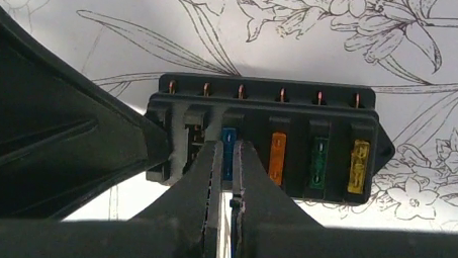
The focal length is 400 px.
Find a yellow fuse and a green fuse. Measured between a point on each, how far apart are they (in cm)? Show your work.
Yellow fuse: at (361, 151), depth ≈ 14.6 cm
Green fuse: at (321, 144), depth ≈ 14.8 cm
Gap across the image ≈ 1.5 cm
Depth gap = 14.8 - 14.6 = 0.2 cm
Total distance = √(gap across the image² + depth gap²) = √(1.5² + 0.2²) = 1.5 cm
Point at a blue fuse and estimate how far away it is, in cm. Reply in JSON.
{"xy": [227, 134], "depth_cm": 15.1}
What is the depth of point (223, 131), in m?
0.153
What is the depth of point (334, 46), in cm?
17.2
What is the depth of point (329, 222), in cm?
18.5
